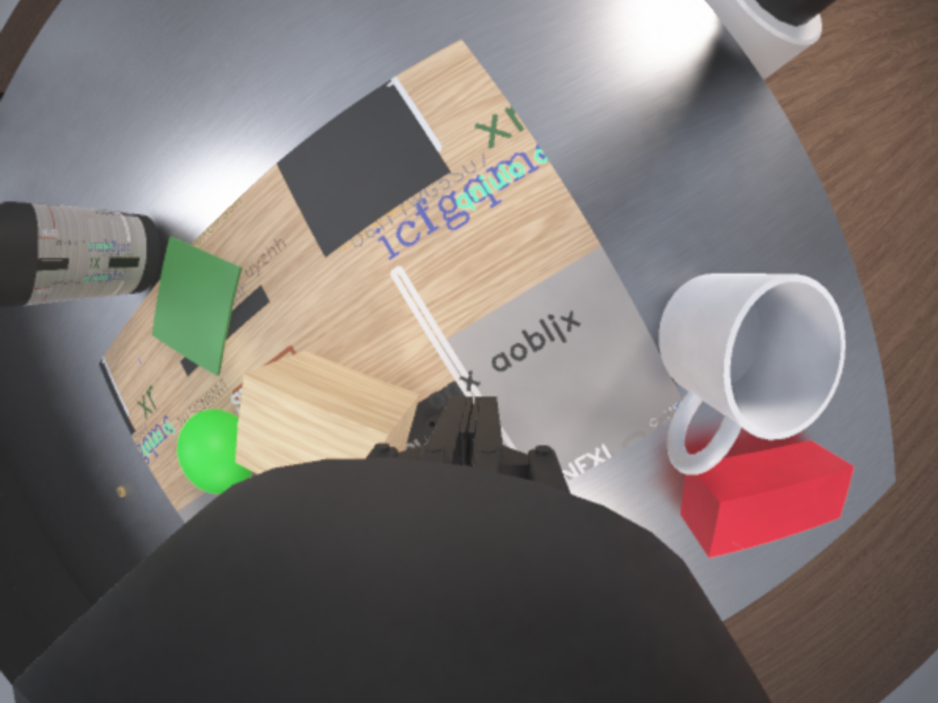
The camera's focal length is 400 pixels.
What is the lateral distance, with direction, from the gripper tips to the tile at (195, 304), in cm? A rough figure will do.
20 centimeters to the left
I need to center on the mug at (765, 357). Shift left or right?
right
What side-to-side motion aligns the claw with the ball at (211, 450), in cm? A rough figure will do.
16 centimeters to the left
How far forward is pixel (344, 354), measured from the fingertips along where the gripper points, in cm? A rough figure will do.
6 centimeters
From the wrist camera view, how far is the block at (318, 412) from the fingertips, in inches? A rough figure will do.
3 inches
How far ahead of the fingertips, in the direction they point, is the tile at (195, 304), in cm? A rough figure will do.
6 centimeters
